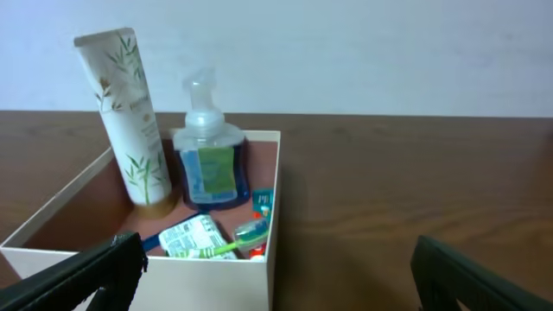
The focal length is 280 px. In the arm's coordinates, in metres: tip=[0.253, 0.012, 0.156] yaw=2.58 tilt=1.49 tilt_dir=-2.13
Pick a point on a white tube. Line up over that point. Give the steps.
White tube: pixel (108, 48)
Spot straight below the gripper: below the picture
Error right in the picture ≈ -0.145 m
Error up in the picture ≈ 0.192 m
Picture right, in the arm's axes = (cos(yaw), sin(yaw)) = (cos(2.58), sin(2.58)) = (-0.846, 0.533)
Picture up, in the arm's axes = (-sin(yaw), cos(yaw)) = (-0.533, -0.846)
Move = error right * picture right + error up * picture up = -0.145 * (-0.846, 0.533) + 0.192 * (-0.533, -0.846) = (0.020, -0.240) m
New position = tip + move = (0.253, 0.012) + (0.020, -0.240) = (0.273, -0.228) m
Distance to move = sqrt(0.020^2 + (-0.240)^2) = 0.241 m
Lined up to begin with (within 0.02 m)? 0.241 >= 0.02, so no
